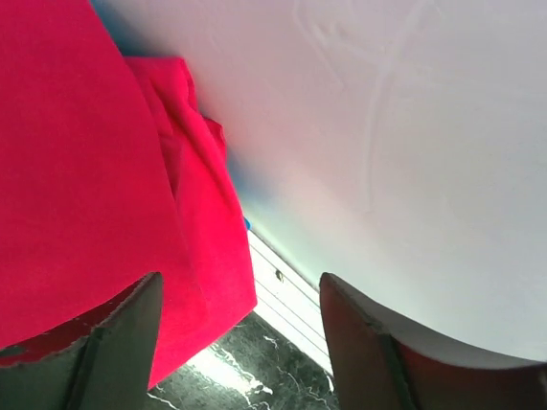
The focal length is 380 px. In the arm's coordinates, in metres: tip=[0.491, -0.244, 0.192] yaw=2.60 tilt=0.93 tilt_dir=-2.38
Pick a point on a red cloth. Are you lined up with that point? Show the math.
Red cloth: at (81, 182)
Where the gripper would land if lowered vertically: (186, 265)
Error right in the picture: about -0.061 m
Error up in the picture: about 0.046 m
Picture right, in the arm's axes = (cos(yaw), sin(yaw)) = (cos(2.60), sin(2.60)) = (-0.857, 0.516)
Picture up, in the arm's axes = (-sin(yaw), cos(yaw)) = (-0.516, -0.857)
Move = error right * picture right + error up * picture up = -0.061 * (-0.857, 0.516) + 0.046 * (-0.516, -0.857) = (0.029, -0.071) m
New position = tip + move = (0.491, -0.244) + (0.029, -0.071) = (0.520, -0.315) m
Distance to move = sqrt(0.029^2 + (-0.071)^2) = 0.077 m
Lined up (within 0.02 m)? 0.077 >= 0.02, so no
